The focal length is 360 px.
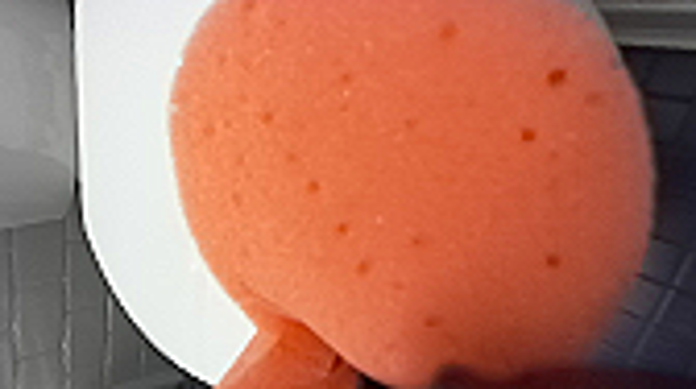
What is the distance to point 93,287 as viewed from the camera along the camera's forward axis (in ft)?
2.533

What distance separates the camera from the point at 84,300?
0.769 m

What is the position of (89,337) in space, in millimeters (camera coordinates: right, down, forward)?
(-556, 312, 802)

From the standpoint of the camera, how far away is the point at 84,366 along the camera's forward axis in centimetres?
81.8

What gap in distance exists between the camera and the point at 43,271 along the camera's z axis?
68.9 cm

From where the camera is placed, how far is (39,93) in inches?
17.58

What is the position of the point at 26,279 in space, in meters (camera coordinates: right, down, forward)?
(-0.587, 0.154, 0.677)

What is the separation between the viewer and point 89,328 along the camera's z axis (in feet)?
2.613

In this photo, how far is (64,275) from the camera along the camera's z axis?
0.719 meters

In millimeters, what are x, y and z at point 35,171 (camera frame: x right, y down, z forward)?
(-401, -35, 476)

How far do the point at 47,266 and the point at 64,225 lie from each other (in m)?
0.086

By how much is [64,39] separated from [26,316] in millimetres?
560

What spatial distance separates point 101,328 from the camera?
81.8 cm

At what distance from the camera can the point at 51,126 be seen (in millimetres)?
468

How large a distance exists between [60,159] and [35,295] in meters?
0.382
